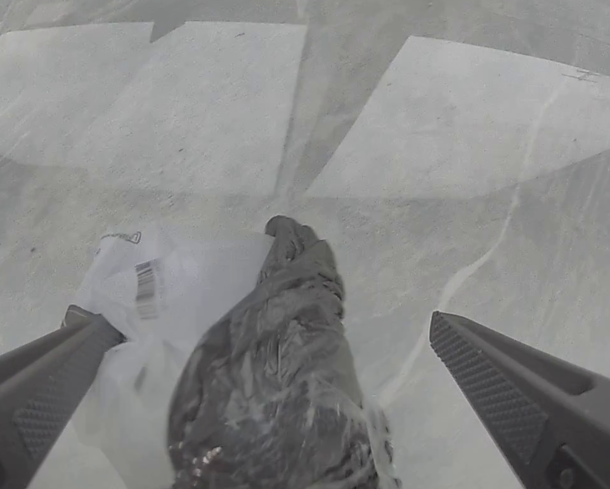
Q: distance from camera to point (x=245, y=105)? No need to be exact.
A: Point (x=245, y=105) is at a depth of 0.16 metres.
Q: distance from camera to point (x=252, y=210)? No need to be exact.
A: Point (x=252, y=210) is at a depth of 0.16 metres.
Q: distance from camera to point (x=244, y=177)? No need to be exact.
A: Point (x=244, y=177) is at a depth of 0.16 metres.
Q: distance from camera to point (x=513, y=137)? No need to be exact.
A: Point (x=513, y=137) is at a depth of 0.19 metres.
